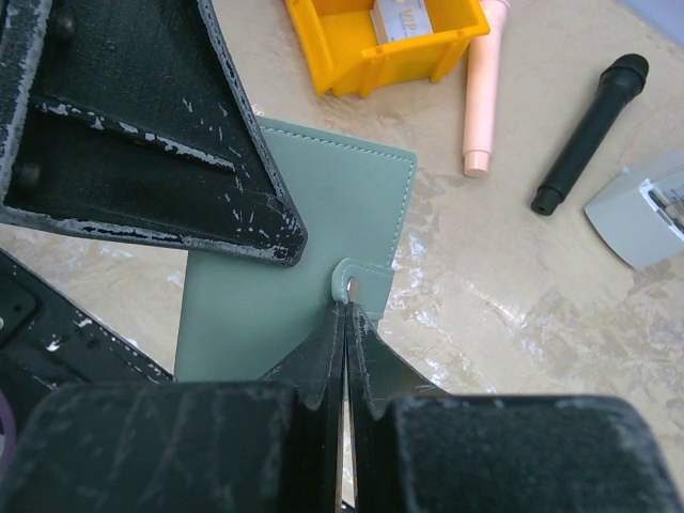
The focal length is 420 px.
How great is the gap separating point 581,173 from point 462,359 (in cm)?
26.8

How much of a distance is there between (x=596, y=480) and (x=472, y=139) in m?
0.459

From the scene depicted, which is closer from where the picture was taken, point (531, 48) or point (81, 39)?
point (81, 39)

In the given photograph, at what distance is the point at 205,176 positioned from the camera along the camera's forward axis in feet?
0.355

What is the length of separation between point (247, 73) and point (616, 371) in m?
0.509

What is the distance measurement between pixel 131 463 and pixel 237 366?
110 millimetres

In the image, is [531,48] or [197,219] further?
[531,48]

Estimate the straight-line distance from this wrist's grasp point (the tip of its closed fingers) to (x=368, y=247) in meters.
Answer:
0.025

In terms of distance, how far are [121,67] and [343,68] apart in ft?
1.140

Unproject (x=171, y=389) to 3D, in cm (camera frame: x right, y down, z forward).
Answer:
(-1.5, 1.0, 3.4)

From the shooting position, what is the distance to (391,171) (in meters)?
0.151

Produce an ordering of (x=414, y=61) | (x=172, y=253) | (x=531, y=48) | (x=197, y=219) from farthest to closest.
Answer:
(x=531, y=48), (x=414, y=61), (x=172, y=253), (x=197, y=219)

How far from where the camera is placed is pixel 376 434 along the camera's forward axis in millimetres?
46

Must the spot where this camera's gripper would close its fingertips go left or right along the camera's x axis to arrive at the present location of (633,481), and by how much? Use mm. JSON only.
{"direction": "right", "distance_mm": 21}

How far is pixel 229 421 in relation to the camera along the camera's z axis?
3.2 cm

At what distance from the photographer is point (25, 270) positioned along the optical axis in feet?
1.219

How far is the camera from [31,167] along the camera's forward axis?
8.3 centimetres

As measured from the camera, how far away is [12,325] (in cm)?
35.5

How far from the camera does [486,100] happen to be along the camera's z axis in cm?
45.3

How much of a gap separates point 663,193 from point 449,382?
11.12 inches

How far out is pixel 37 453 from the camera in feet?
0.100

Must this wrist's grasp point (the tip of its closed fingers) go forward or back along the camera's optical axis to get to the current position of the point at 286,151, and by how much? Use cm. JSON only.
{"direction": "back", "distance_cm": 1.9}

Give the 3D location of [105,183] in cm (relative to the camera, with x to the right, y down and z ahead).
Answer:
(-5.5, -1.8, 9.4)

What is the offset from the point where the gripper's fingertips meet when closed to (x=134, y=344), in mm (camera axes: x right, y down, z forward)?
(-194, 56, 227)

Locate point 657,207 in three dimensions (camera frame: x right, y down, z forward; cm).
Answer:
(30.7, -5.5, 41.4)

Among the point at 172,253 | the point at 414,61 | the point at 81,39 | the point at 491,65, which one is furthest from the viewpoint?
the point at 491,65

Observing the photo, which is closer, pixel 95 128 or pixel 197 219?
pixel 95 128
